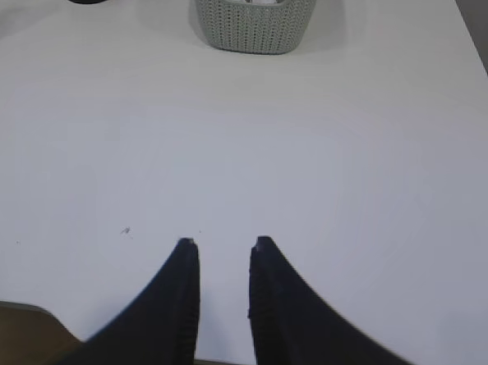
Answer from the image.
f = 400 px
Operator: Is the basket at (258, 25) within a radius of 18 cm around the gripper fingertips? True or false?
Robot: false
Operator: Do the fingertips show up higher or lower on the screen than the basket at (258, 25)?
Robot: lower
